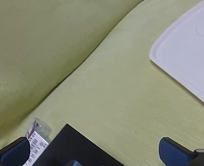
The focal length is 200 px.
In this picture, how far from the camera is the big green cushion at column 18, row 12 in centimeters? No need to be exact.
45
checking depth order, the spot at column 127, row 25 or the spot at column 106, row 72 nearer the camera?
spot at column 106, row 72
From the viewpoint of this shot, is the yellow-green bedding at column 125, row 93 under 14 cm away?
No
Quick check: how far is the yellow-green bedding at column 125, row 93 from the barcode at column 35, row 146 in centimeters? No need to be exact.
18
